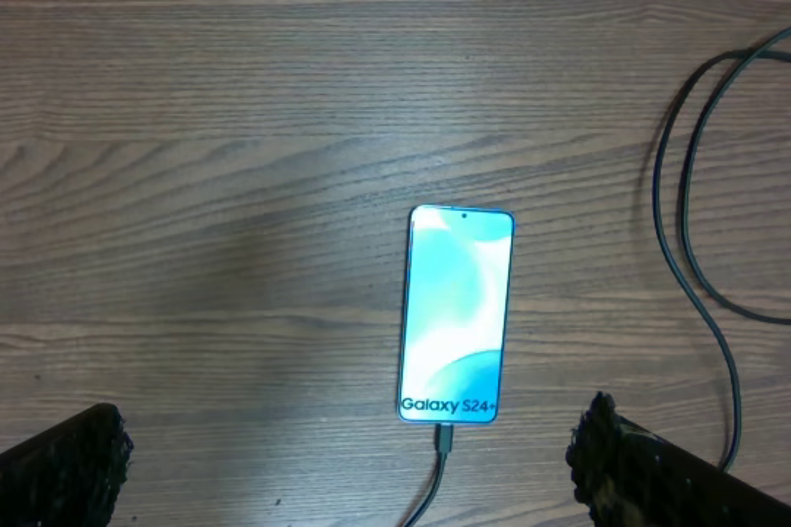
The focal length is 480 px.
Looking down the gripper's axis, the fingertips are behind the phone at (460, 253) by 24 cm.
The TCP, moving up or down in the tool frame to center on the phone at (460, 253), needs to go 7 cm down.
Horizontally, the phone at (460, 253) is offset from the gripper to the right.
